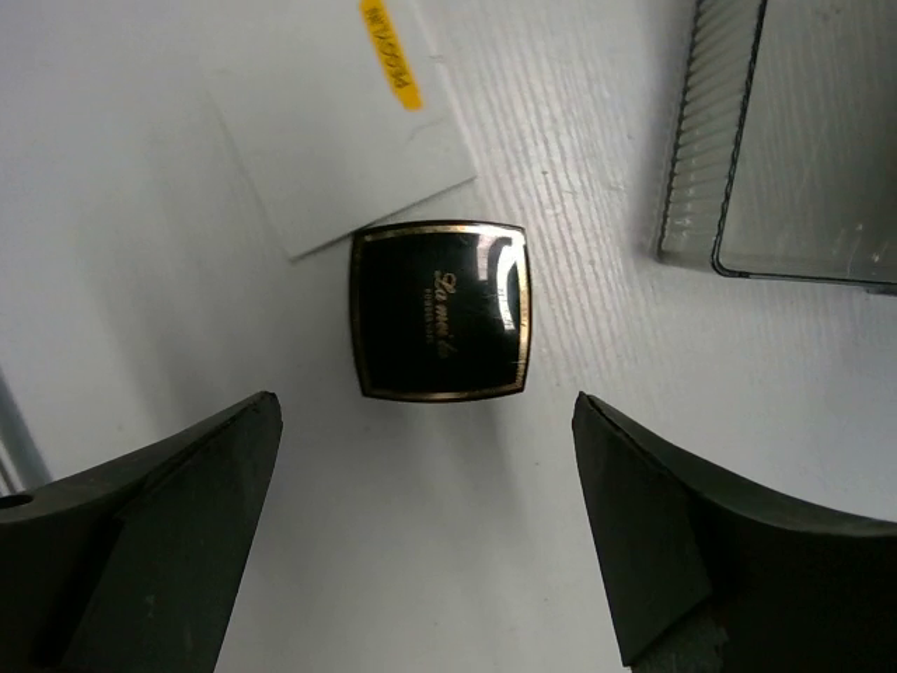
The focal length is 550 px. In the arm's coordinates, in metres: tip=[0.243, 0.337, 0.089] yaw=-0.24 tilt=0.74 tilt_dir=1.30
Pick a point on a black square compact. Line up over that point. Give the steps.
Black square compact: at (442, 313)
Going straight down, the gripper lands at: (427, 368)
Error right in the picture: about 0.005 m
Error up in the picture: about 0.021 m
Picture right, in the arm's axes = (cos(yaw), sin(yaw)) = (cos(-0.24), sin(-0.24)) = (0.971, -0.238)
Picture up, in the arm's axes = (-sin(yaw), cos(yaw)) = (0.238, 0.971)
Move = error right * picture right + error up * picture up = 0.005 * (0.971, -0.238) + 0.021 * (0.238, 0.971) = (0.010, 0.019) m
Goal = tip + move = (0.243, 0.337) + (0.010, 0.019) = (0.253, 0.356) m
Length of the move = sqrt(0.010^2 + 0.019^2) = 0.021 m
Lined up already (within 0.02 m)? 0.021 >= 0.02, so no
